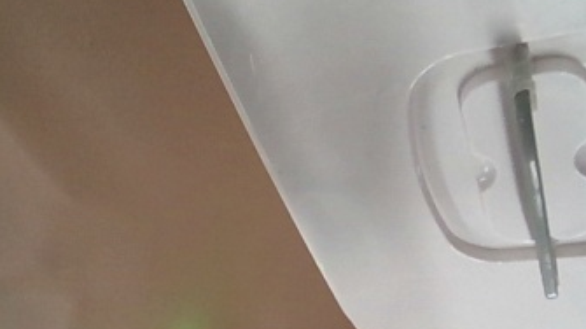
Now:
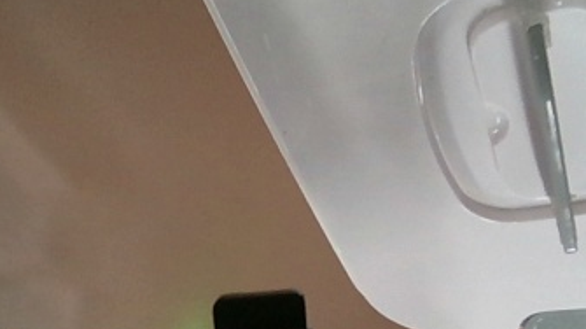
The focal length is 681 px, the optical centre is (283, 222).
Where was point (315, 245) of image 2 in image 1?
[307, 263]
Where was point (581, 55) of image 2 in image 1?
[566, 113]
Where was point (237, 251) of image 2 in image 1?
[229, 265]
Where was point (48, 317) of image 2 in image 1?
[40, 322]
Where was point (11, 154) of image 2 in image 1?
[9, 165]
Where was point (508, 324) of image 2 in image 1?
out of view
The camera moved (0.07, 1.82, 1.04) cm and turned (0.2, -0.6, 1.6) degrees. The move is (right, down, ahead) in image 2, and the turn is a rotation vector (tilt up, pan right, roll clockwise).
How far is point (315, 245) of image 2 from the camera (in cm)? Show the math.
Same point in image 1: (307, 263)
Lens distortion: small
With the camera's turn undone = (307, 263) rotated by (-0.2, 0.6, -1.6) degrees = (315, 265)
Parallax in y = 265 - 245 = 20 px
Pixels from centre = 265 - 222 = 43 px
Depth = (focal length · move down - pixels from centre · move ahead) / parallax = (681 · 1.82 - 43 · 1.04) / 20 = (1239.42 - 44.72) / 20 = 1194.7 / 20 = 59.7 cm
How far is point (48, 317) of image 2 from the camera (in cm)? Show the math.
Same point in image 1: (40, 322)
Lens distortion: small
With the camera's turn undone = (40, 322) rotated by (-0.2, 0.6, -1.6) degrees = (51, 331)
Parallax in y = 331 - 317 = 14 px
Pixels from centre = 331 - 222 = 109 px
Depth = (focal length · move down - pixels from centre · move ahead) / parallax = (681 · 1.82 - 109 · 1.04) / 14 = (1239.42 - 113.36) / 14 = 1126.06 / 14 = 80.4 cm
